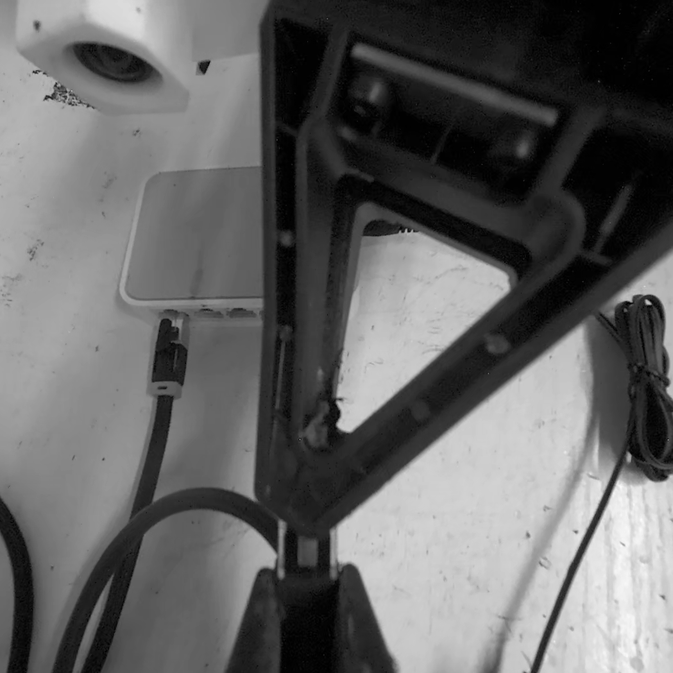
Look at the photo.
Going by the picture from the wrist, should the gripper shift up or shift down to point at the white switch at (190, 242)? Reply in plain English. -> In my own camera frame, to point at the white switch at (190, 242) I have to go up.
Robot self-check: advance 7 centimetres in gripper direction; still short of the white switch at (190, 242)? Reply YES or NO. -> YES
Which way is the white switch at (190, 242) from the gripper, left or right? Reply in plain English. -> To line up with the white switch at (190, 242), the gripper must shift left.
